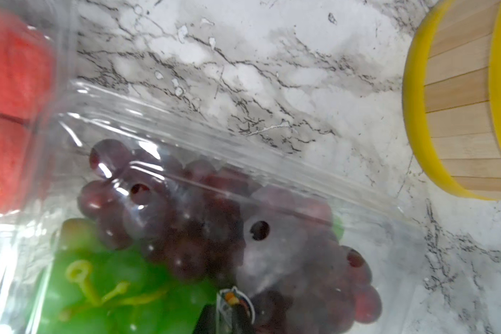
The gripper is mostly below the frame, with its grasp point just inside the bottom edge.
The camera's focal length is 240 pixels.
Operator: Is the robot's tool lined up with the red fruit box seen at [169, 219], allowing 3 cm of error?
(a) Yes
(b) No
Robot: (b)
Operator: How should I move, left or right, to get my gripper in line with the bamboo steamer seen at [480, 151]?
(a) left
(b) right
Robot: (b)
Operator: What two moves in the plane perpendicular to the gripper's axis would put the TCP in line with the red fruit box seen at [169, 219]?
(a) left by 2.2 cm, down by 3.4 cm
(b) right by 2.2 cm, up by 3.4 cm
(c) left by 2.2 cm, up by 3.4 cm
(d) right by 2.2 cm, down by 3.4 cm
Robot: (c)
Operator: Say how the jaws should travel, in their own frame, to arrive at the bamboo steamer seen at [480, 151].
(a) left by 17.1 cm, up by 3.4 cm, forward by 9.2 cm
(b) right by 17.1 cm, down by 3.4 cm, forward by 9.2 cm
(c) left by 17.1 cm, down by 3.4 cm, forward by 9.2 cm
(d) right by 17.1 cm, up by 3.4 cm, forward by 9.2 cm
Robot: (d)
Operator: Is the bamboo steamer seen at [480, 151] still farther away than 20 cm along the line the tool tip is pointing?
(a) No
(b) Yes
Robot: (a)
